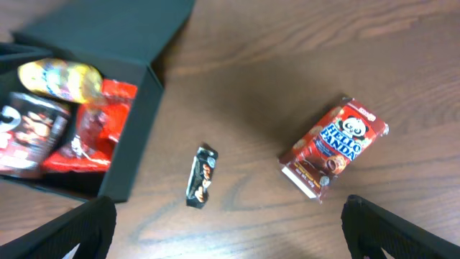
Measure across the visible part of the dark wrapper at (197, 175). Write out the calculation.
Actual size: about 3.1 cm
Edges: (190, 174), (211, 179)
Size in the image = sqrt((211 - 190)^2 + (179 - 174)^2) = 22 px
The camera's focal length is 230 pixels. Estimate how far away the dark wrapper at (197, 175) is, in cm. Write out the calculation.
Depth = focal length * actual size / size in the image = 230 * 3.1 / 22 = 32.4 cm
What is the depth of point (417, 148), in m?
0.36
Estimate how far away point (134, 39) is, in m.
0.32
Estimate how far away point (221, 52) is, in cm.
39.7
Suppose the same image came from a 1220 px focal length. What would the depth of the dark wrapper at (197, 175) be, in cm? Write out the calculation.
Depth = focal length * actual size / size in the image = 1220 * 3.1 / 22 = 171.9 cm
